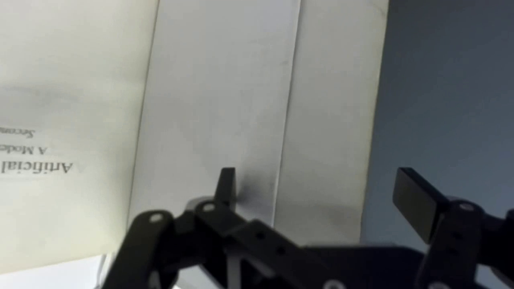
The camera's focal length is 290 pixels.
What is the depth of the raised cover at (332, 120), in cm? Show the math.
Real span ≈ 4.0 cm
Endpoints: (287, 115), (372, 125)
Apparent span = √((372 − 287)² + (125 − 115)²) = 86 px
Depth = focal length × real span / apparent span = 290 × 4.0 / 86 = 13.5 cm
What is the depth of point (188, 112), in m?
0.19
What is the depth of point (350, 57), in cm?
13.7
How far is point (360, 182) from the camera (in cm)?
13.4
